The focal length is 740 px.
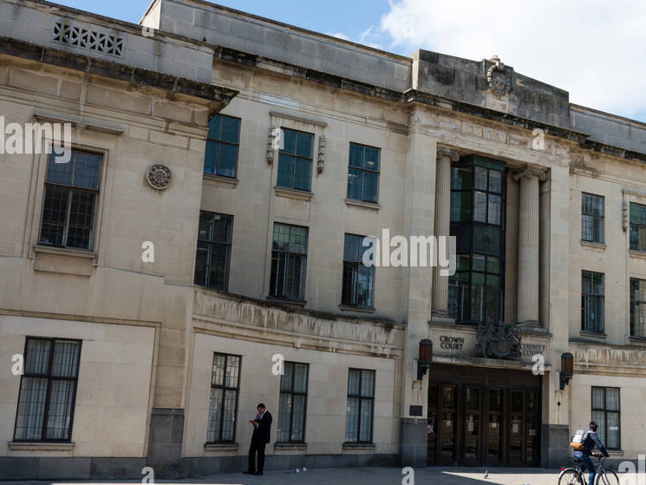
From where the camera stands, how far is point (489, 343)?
27594 mm

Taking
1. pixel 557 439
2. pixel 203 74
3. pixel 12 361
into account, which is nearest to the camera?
pixel 12 361

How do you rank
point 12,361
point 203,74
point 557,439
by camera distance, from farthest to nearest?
point 557,439 > point 203,74 > point 12,361

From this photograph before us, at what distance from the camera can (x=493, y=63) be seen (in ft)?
98.1

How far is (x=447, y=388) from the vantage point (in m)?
28.0

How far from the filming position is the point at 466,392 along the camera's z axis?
92.4ft

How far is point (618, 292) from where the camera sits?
3170 cm

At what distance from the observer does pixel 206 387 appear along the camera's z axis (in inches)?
837

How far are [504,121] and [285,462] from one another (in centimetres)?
1590

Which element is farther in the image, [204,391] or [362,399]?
[362,399]

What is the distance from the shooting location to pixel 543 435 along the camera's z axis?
93.9ft

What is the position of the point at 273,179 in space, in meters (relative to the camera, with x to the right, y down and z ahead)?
(-1.69, -2.21, 26.69)

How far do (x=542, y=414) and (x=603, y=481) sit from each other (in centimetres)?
1066

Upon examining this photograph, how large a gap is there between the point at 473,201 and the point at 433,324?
5.54m

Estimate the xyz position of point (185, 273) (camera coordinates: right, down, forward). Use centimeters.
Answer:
(-372, 88, 2089)

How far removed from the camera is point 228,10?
1075 inches

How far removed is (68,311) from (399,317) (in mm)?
12267

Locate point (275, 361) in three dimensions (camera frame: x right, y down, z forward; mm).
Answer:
(-1497, 3790, 23682)

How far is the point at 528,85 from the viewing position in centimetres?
3066

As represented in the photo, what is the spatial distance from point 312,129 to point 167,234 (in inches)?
343

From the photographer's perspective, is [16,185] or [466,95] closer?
[16,185]

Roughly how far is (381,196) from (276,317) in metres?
7.22
